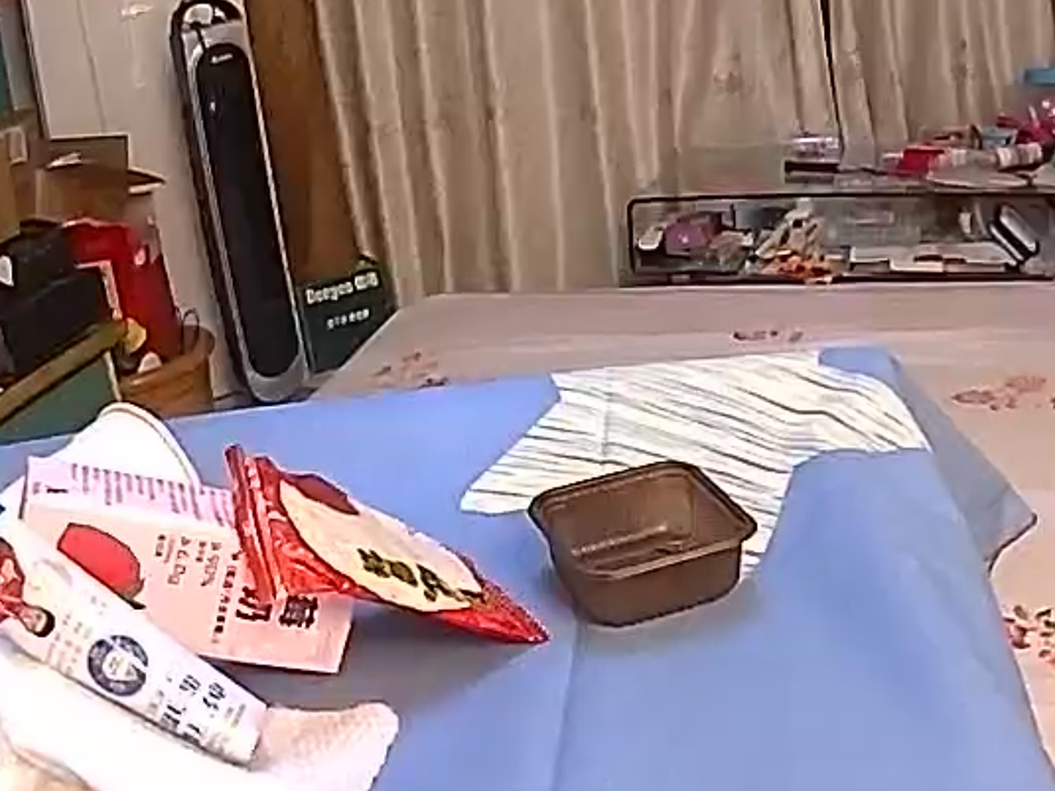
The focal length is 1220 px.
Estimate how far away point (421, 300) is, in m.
2.847
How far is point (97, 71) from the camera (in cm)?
230.9
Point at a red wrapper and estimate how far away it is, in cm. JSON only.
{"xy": [308, 537], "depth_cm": 37.9}
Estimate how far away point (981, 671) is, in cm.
38.8
